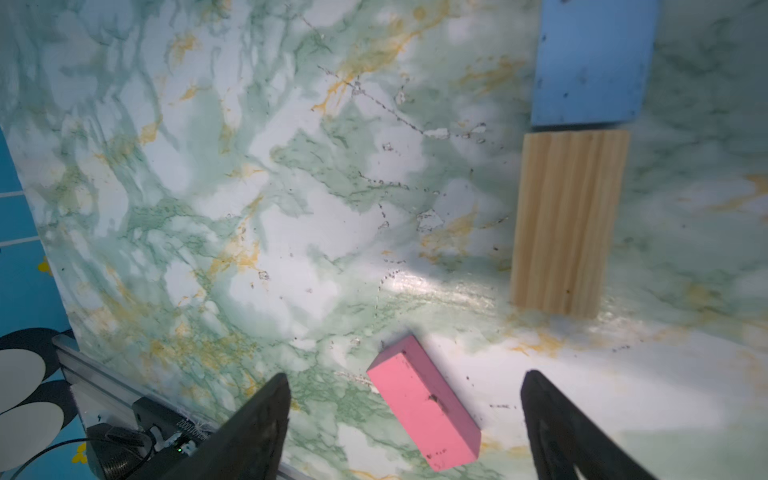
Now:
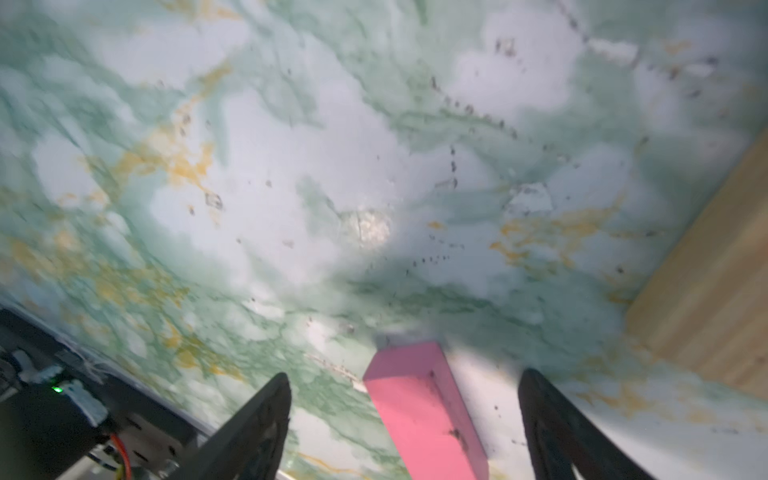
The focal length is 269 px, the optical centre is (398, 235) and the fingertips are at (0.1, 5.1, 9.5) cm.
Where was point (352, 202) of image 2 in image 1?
[338, 252]
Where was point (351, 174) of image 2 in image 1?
[333, 235]
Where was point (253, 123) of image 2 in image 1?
[277, 222]
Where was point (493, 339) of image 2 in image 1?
[445, 321]
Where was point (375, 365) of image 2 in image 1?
[375, 362]
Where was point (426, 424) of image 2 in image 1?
[413, 396]
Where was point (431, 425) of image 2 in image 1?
[416, 396]
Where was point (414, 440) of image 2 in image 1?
[410, 413]
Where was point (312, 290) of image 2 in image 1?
[329, 319]
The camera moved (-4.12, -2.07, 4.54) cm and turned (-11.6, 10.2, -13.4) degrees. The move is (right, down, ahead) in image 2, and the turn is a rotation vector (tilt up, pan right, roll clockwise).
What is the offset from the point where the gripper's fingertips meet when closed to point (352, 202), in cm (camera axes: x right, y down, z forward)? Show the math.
Same point in image 1: (338, 252)
Lens distortion: small
Without the rotation = (338, 252) rotated by (11.6, -10.2, 13.4) degrees = (288, 176)
Parallax in x = 288 - 352 = -64 px
Pixels from centre = 288 - 398 = -110 px
Depth = (focal length × move right - pixels from centre × move ahead) / parallax = (269 × (-4.12) - (-110) × 4.54) / (-64) = (-1108.28 - (-499.4)) / (-64) = -608.88 / (-64) = 9.5 cm
Right of the camera = (x - centre x) × depth / focal length = (352 - 398) × 9.5 / 269 = -1.6 cm
Down from the camera = (y - centre y) × depth / focal length = (202 - 235) × 9.5 / 269 = -1.2 cm
Offset = (right, down, depth) - fingertips = (-1.6, -1.2, 9.5) - (0.1, 5.1, 9.5) = (-1.7, -6.3, 0.0) cm
Is that point where the fingertips would close? no
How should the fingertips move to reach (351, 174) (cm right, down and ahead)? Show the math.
Same point in image 1: (333, 235)
Lens distortion: small
Without the rotation = (333, 235) rotated by (11.6, -10.2, 13.4) degrees = (286, 156)
Parallax in x = 286 - 351 = -65 px
Pixels from centre = 286 - 398 = -112 px
Depth = (focal length × move right - pixels from centre × move ahead) / parallax = (269 × (-4.12) - (-112) × 4.54) / (-65) = (-1108.28 - (-508.48)) / (-65) = -599.8 / (-65) = 9.2 cm
Right of the camera ≈ -1.6 cm
Down from the camera ≈ -1.9 cm
Offset = (right, down, depth) - fingertips = (-1.6, -1.9, 9.2) - (0.1, 5.1, 9.5) = (-1.7, -7.0, -0.3) cm
Is that point where the fingertips would close? no
